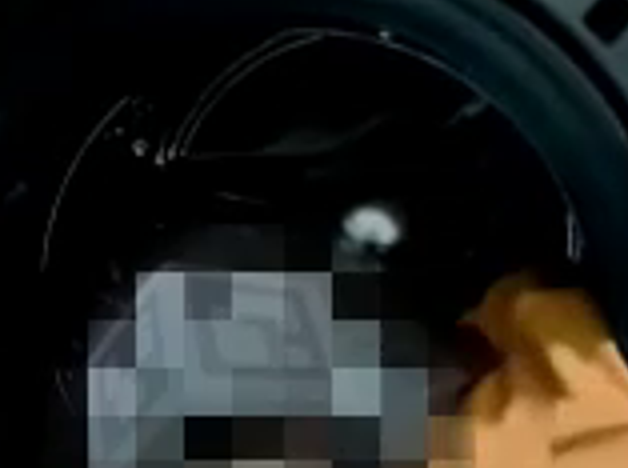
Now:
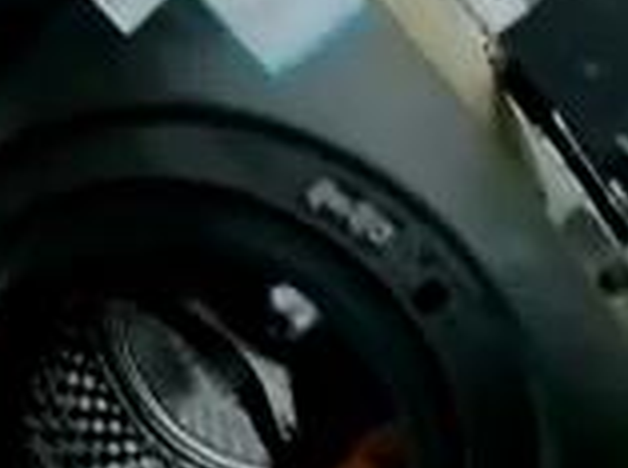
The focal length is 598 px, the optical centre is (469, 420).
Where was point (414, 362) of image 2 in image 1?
[601, 122]
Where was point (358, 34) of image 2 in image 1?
out of view
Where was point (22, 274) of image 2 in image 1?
[14, 120]
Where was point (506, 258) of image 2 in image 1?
out of view
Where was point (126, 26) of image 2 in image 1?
out of view
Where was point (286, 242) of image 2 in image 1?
out of view
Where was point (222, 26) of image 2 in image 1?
out of view
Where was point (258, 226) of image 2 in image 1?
out of view
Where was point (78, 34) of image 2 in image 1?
out of view
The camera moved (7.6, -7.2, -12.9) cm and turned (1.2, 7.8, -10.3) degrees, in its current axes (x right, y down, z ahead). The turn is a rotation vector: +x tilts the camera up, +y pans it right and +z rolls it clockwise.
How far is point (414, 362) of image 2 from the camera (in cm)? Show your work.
In image 1: (601, 122)
Lens distortion: too large to triangulate
Depth by eye ≈ 36.3 cm
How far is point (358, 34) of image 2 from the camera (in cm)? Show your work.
In image 1: out of view, so can't triangulate
Depth by eye ≈ 27.9 cm
